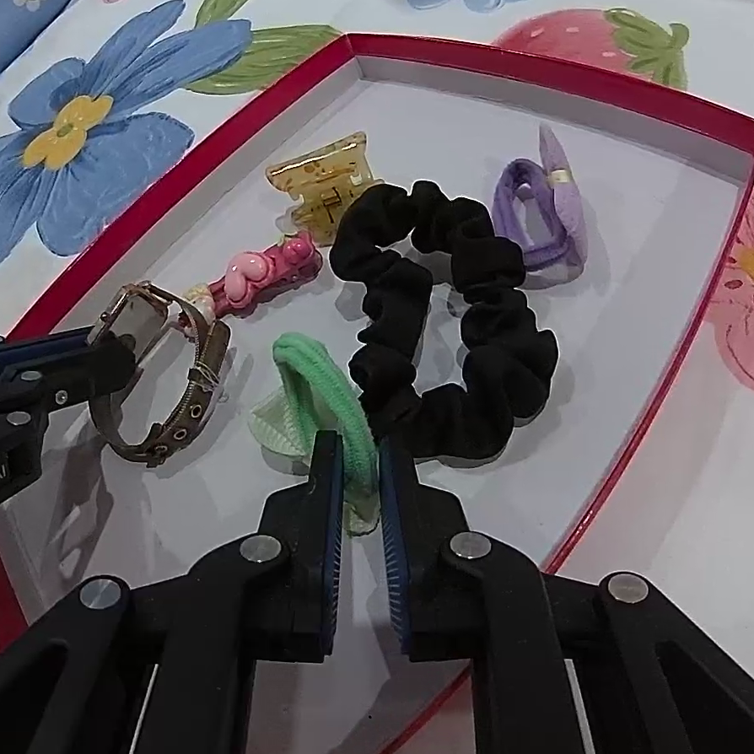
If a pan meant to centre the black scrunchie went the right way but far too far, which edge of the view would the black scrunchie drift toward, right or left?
left
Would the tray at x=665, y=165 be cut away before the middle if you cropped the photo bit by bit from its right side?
yes
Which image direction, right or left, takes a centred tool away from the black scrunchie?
left
